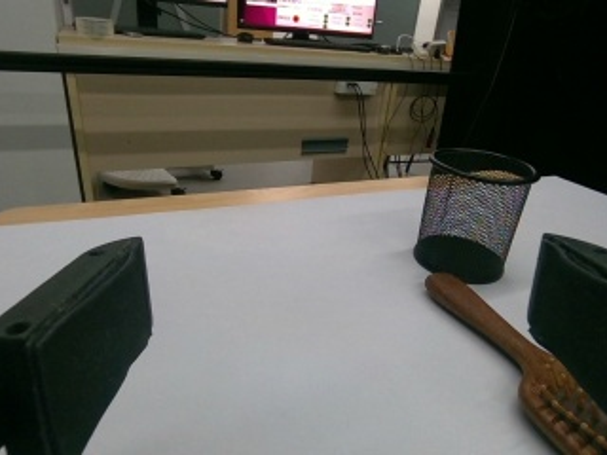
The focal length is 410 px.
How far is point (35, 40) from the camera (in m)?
1.112
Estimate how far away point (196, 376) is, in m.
0.241
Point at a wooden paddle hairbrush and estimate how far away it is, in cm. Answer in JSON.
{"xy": [575, 425], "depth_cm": 21.0}
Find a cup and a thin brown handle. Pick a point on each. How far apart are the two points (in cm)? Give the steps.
Cup: at (480, 181), depth: about 32.2 cm
Thin brown handle: at (450, 291), depth: about 31.5 cm
Offset in the image plane: about 8.9 cm
Depth offset = 32.2 - 31.5 = 0.7 cm
Total distance = sqrt(offset in the image plane^2 + depth offset^2) = sqrt(8.9^2 + 0.7^2) = 8.9 cm
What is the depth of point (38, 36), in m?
1.112
